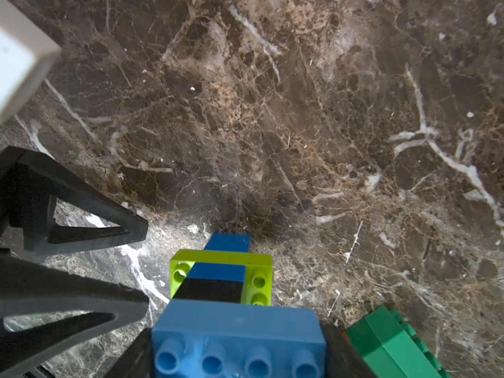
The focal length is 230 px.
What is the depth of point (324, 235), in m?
0.192
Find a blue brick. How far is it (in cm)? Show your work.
Position in the image: (241, 357)
Endpoints: (155, 354), (324, 367)
Apparent span = sqrt((324 - 155)^2 + (367 - 354)^2) = 169 px
True span: about 6.0 cm
Distance = focal length * true span / apparent span = 230 * 6.0 / 169 = 8.2 cm
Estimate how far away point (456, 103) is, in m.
0.167
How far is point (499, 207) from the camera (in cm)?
17.6
